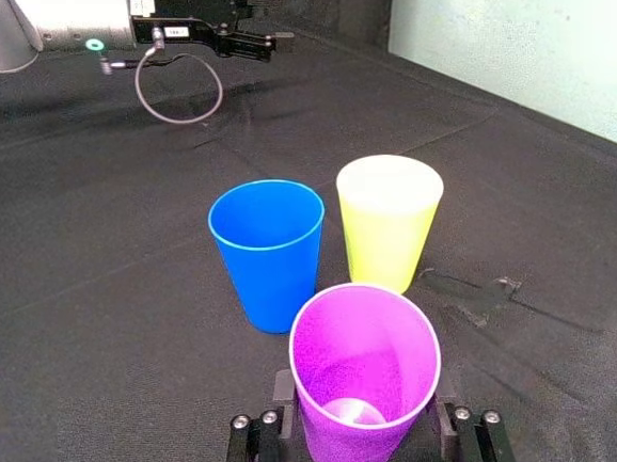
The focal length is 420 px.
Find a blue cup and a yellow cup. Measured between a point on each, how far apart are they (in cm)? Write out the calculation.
Blue cup: pixel (265, 222), depth ~ 27.0 cm
Yellow cup: pixel (389, 194), depth ~ 25.1 cm
Offset in the image plane ~ 7.8 cm
Depth offset = 27.0 - 25.1 = 1.9 cm
Distance = sqrt(offset in the image plane**2 + depth offset**2) = sqrt(7.8**2 + 1.9**2) = 8.0 cm
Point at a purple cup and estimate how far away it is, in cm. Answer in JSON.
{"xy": [365, 349], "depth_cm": 18.9}
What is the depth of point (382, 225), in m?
0.238
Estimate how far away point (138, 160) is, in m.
0.434
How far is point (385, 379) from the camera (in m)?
0.194
